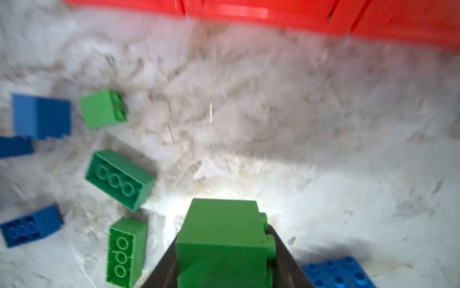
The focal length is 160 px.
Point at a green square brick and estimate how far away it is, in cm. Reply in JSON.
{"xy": [103, 106], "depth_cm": 16.5}
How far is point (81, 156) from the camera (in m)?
0.196
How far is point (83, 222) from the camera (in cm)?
20.6
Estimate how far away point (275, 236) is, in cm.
8.1
